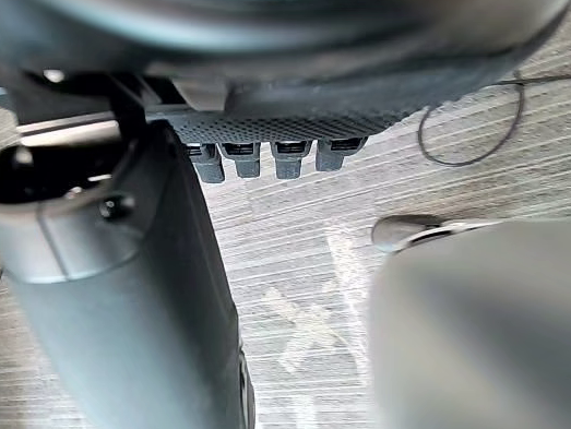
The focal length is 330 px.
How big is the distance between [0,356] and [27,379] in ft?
0.381

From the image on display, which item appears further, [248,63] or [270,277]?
[270,277]

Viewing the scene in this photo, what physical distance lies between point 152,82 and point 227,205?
0.623 meters

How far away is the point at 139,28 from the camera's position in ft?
0.146

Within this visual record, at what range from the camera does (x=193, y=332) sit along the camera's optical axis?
0.058 metres

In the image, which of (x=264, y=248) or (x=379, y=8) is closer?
(x=379, y=8)

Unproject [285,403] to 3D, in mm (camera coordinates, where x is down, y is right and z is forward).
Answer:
(385, 0, 648)

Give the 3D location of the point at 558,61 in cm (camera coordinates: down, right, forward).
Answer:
(-22.3, 39.9, 51.7)

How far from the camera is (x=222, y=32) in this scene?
4.6 cm

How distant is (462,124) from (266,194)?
13.60 inches

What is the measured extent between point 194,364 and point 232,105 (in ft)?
0.169

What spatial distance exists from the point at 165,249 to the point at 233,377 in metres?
0.037

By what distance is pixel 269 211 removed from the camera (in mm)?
649

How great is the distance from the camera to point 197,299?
0.059 m

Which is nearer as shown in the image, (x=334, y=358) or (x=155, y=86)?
(x=155, y=86)

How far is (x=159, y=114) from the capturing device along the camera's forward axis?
2.84 inches

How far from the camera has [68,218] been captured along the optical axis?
0.041 m

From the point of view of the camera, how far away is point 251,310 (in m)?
0.664

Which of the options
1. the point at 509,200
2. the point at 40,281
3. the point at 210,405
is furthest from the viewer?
the point at 509,200

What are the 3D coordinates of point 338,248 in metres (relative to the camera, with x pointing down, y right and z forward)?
(0.064, 0.098, 0.613)

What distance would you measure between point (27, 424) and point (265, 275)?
840 millimetres

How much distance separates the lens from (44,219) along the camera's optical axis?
4.0 centimetres

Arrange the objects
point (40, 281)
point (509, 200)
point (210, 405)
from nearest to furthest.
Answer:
1. point (40, 281)
2. point (210, 405)
3. point (509, 200)
